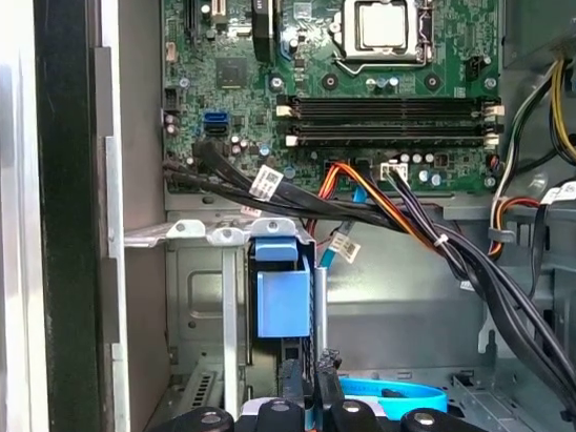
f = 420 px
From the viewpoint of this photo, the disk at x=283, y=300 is 165mm away.
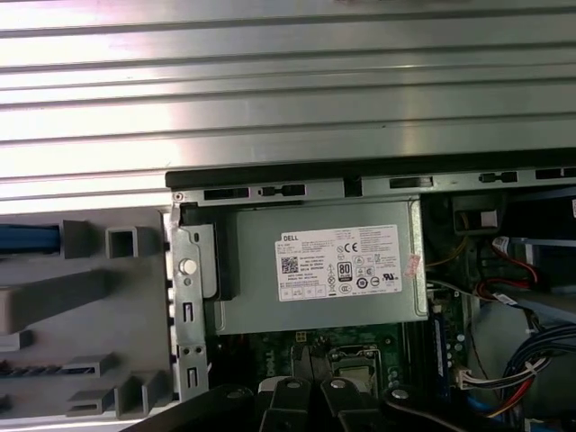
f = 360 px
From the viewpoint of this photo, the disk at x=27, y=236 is 294mm away.
